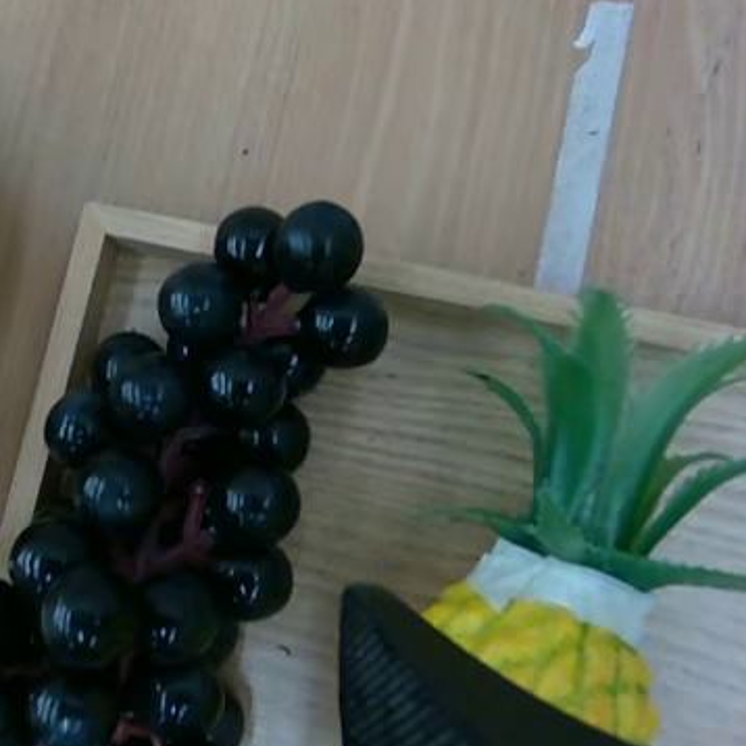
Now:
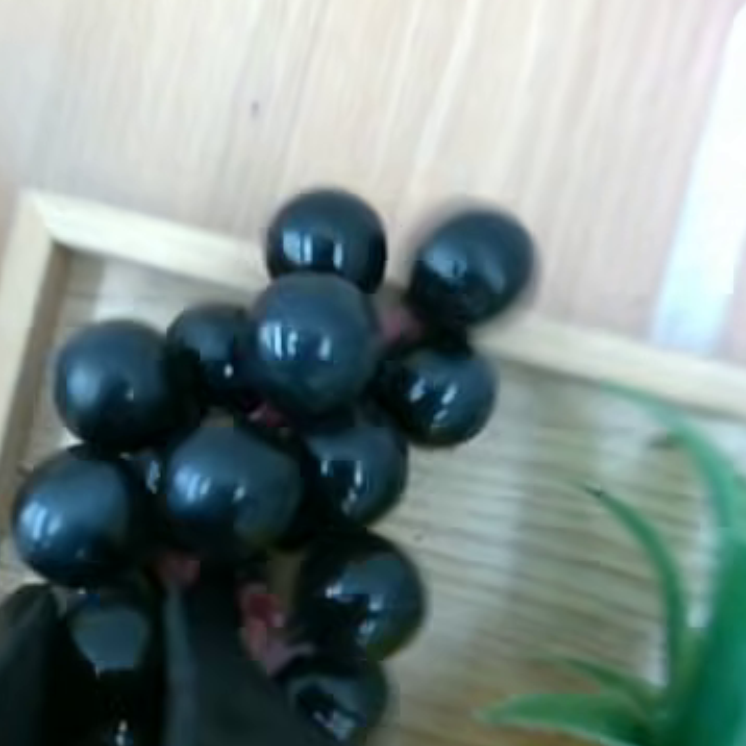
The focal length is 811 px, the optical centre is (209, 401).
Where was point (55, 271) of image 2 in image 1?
[107, 260]
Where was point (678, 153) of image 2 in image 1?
[542, 165]
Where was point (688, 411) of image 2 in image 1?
[549, 329]
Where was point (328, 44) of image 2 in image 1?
[294, 105]
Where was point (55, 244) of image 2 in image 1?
[107, 239]
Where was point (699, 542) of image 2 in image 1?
hidden
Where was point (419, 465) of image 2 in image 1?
[369, 387]
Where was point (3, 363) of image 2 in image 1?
[69, 320]
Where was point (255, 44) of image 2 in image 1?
[244, 107]
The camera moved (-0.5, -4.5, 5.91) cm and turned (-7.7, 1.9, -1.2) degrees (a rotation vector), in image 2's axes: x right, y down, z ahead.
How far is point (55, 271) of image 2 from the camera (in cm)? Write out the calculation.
Match in image 1: (107, 260)
Lens distortion: small
Without the rotation = (107, 260) rotated by (7.7, -1.9, 1.2) degrees = (80, 141)
Parallax in y = 141 - 271 = -130 px
Pixels from centre = 141 - 401 = -260 px
Depth = (focal length * move down - pixels from centre * move ahead) / parallax = (811 * (-4.5) - (-260) * 5.91) / (-130) = (-3649.5 - (-1536.6)) / (-130) = -2112.9 / (-130) = 16.3 cm
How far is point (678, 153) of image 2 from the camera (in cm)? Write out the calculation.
Match in image 1: (542, 165)
Lens distortion: small
Without the rotation = (542, 165) rotated by (7.7, -1.9, 1.2) degrees = (533, 53)
Parallax in x = 533 - 678 = -145 px
Pixels from centre = 533 - 209 = 324 px
Depth = (focal length * move right - pixels from centre * move ahead) / parallax = (811 * (-0.5) - 324 * 5.91) / (-145) = (-405.5 - 1914.84) / (-145) = -2320.34 / (-145) = 16.0 cm
